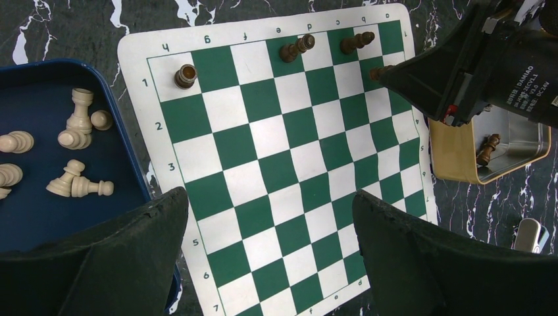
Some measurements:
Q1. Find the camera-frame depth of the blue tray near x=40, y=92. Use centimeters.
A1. 20.8

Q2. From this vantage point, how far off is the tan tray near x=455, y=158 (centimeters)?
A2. 36.1

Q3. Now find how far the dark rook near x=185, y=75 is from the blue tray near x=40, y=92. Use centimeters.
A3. 10.6

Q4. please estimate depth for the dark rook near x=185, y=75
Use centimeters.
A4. 22.3

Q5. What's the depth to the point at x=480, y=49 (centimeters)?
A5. 20.7

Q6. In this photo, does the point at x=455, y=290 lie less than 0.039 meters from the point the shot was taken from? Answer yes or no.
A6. No

